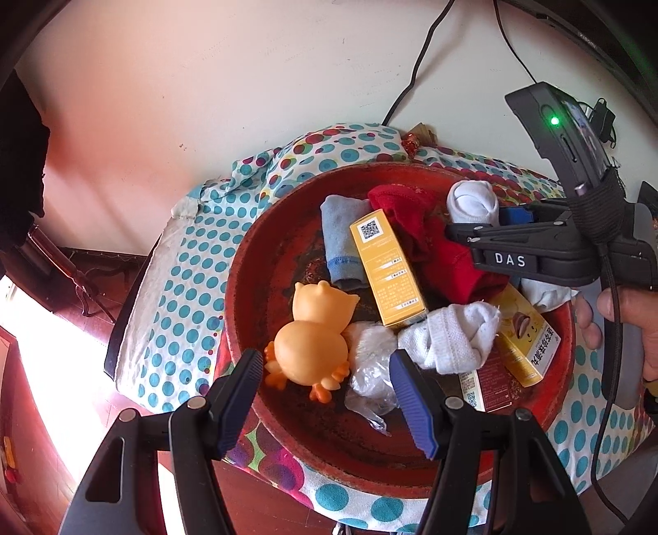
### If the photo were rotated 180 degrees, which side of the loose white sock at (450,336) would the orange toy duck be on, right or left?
Right

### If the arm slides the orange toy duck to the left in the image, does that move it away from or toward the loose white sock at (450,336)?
Away from

